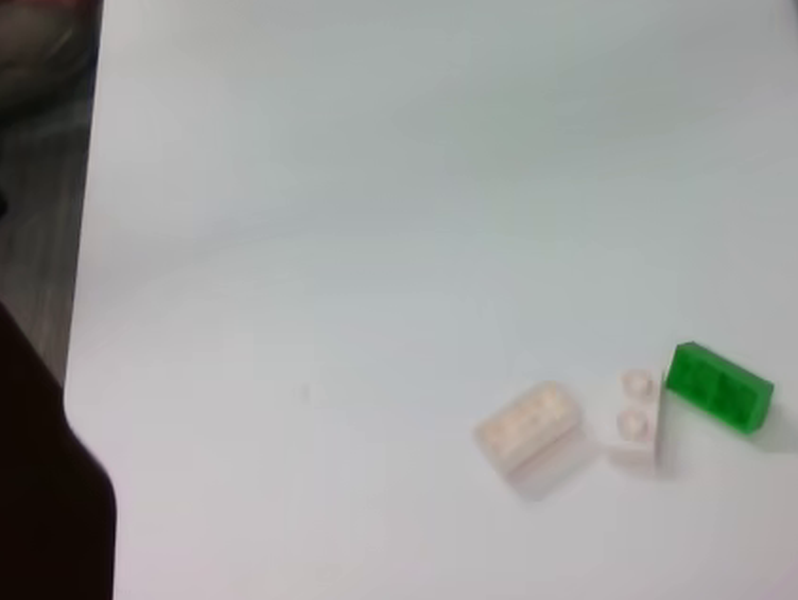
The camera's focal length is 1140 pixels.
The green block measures 1.7 centimetres across.
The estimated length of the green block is 3.4 centimetres.
